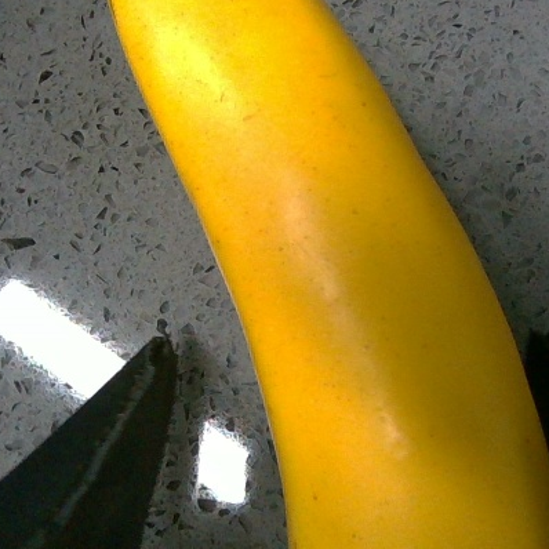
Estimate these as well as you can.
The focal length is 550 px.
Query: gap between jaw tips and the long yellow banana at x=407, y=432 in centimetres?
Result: 3.3 centimetres.
